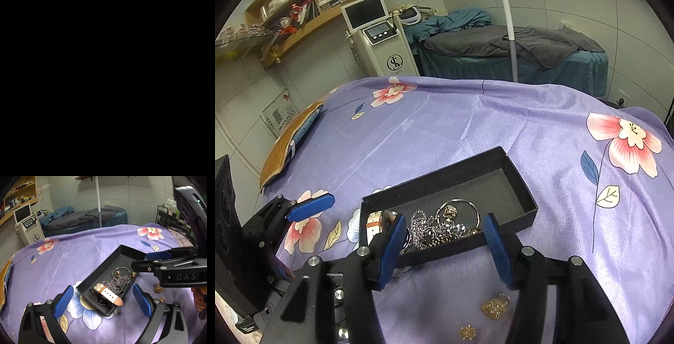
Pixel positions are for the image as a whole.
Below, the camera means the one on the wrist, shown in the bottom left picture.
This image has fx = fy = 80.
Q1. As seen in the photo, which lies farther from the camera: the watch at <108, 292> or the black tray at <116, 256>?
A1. the black tray

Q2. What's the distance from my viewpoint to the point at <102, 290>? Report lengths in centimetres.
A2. 14.1 centimetres

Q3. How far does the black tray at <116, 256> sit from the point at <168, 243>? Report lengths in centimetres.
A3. 26.6 centimetres

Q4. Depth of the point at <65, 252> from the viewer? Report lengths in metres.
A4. 0.337 metres

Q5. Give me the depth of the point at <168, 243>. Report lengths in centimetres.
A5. 26.6 centimetres

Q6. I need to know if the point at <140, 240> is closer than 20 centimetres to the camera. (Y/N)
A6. N

